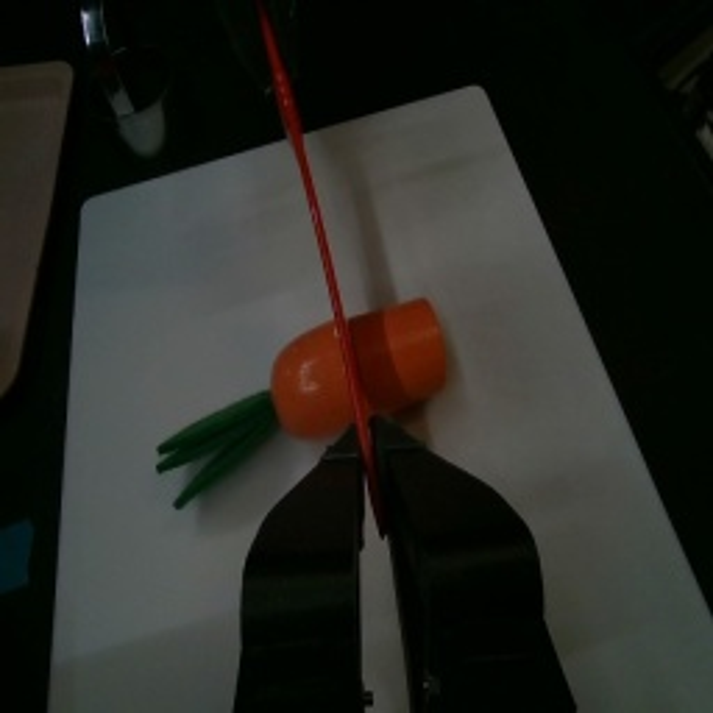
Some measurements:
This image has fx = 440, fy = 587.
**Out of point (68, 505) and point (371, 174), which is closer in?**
Point (68, 505)

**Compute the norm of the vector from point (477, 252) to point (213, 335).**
14.8 centimetres

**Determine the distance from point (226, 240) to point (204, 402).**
7.7 centimetres

